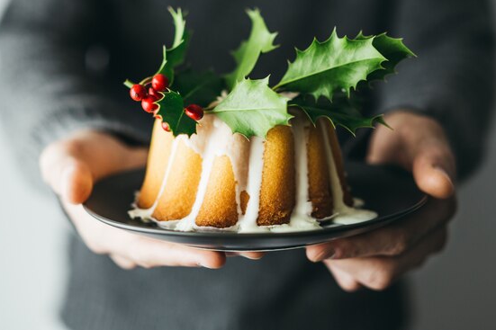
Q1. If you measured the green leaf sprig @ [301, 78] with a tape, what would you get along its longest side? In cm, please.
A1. 17.1 centimetres.

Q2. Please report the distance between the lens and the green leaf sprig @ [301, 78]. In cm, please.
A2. 49.0 centimetres.

